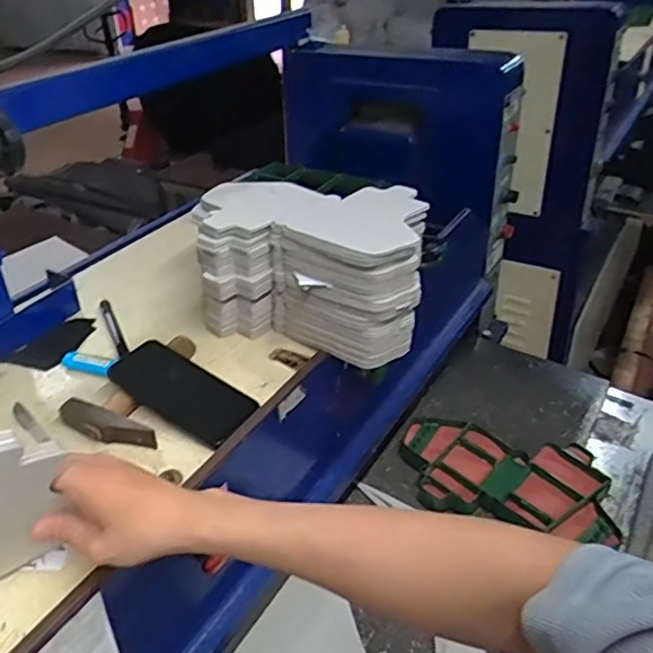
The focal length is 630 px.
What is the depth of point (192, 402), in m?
0.674
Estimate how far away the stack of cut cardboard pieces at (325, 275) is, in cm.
78.4
